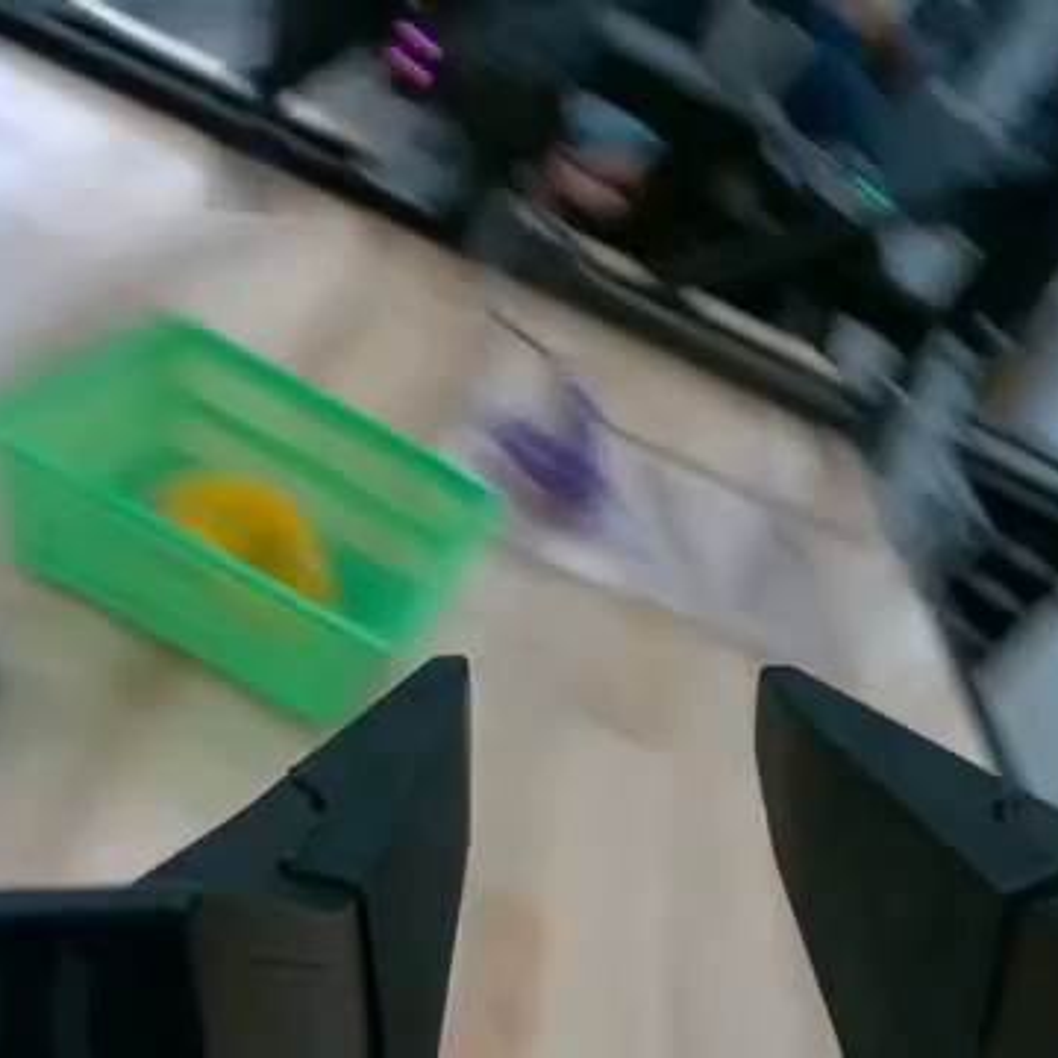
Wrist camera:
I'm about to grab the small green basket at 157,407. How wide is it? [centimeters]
15.7
